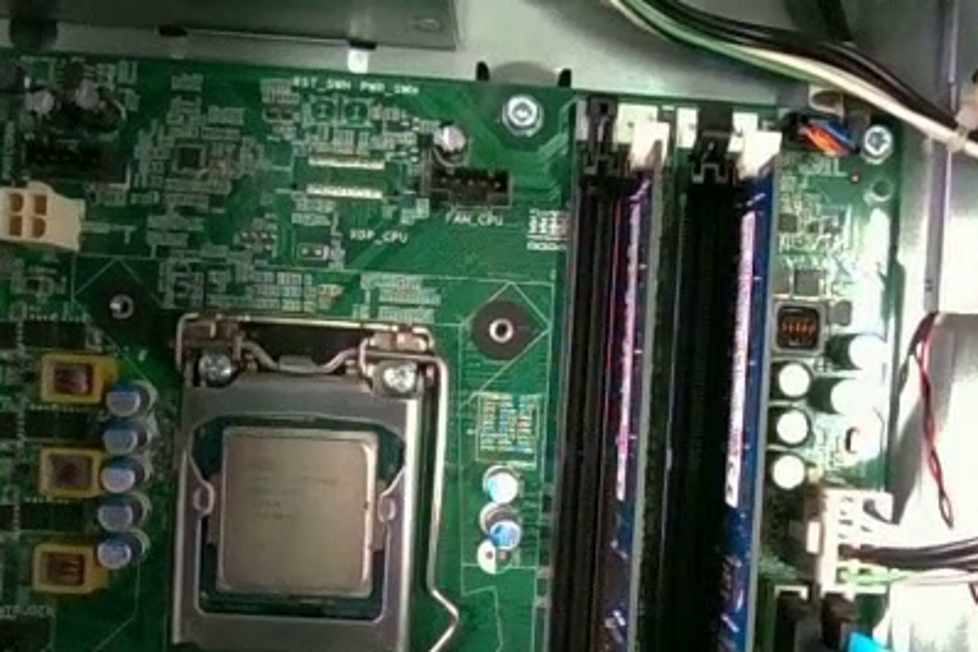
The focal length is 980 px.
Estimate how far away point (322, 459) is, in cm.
18.9
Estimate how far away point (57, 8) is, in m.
0.19
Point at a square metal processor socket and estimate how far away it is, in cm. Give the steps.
Location: (297, 506)
Endpoints: (292, 597), (301, 430)
Span in the image = √((301 - 292)² + (597 - 430)²) = 167 px
Physical span ≈ 3.3 cm
Depth = focal length × physical span / span in the image = 980 × 3.3 / 167 = 19.4 cm
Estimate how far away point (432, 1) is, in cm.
17.7
